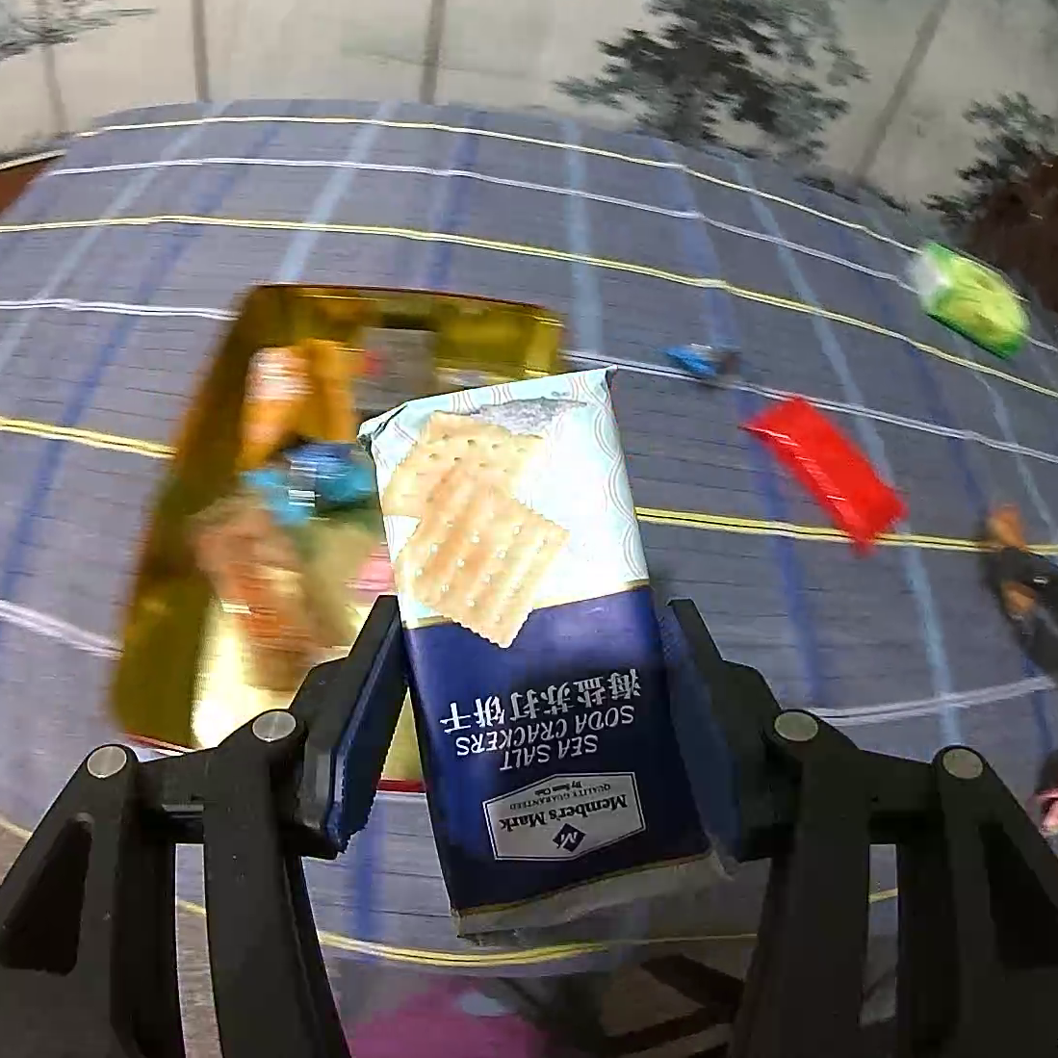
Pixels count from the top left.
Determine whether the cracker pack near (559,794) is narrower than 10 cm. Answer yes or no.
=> yes
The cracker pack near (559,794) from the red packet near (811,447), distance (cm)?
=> roughly 30.8 cm
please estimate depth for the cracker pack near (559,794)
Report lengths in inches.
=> Somewhere near 3.6 in.
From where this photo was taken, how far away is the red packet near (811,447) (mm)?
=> The red packet near (811,447) sits about 342 mm away.
